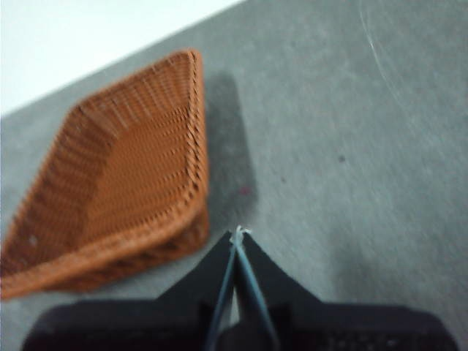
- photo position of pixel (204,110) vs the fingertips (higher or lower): higher
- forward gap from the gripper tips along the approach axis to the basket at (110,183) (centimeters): 23.8
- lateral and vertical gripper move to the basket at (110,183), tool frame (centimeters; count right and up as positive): (-15.0, -7.6)
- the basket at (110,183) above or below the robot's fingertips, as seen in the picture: above
